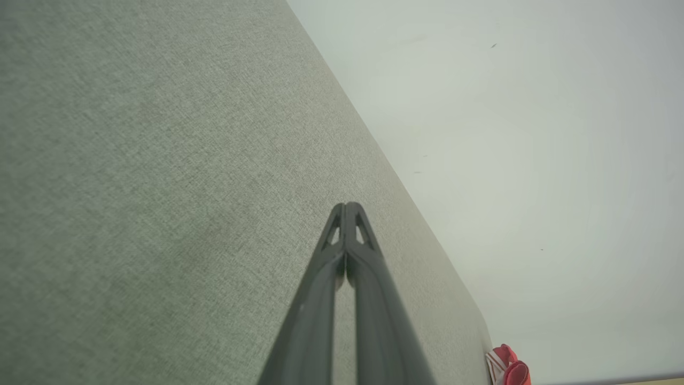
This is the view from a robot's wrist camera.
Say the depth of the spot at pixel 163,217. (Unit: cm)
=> 14.0 centimeters.
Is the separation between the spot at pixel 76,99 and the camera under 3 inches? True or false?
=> False.
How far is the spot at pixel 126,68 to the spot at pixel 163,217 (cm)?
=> 9.8 centimeters.
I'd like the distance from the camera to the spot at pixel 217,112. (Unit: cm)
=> 19.8 centimeters.
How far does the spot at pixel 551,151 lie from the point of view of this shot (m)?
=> 0.589 meters.
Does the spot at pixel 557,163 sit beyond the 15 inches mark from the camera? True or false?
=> True.
